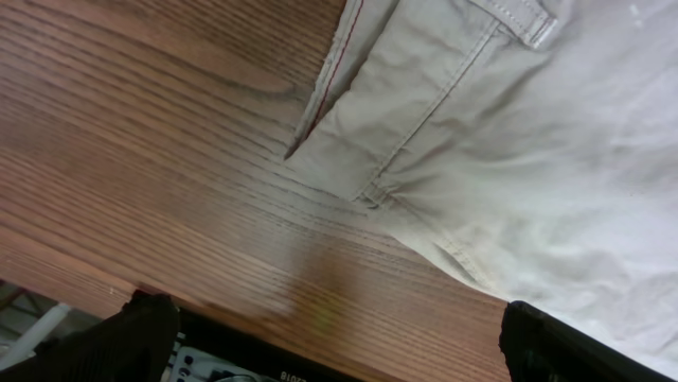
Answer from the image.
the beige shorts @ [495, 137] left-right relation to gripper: Right
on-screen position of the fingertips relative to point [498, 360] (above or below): Above
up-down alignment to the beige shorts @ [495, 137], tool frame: 21 mm up
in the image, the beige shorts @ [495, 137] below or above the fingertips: Above
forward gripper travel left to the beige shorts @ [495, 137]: 95 mm
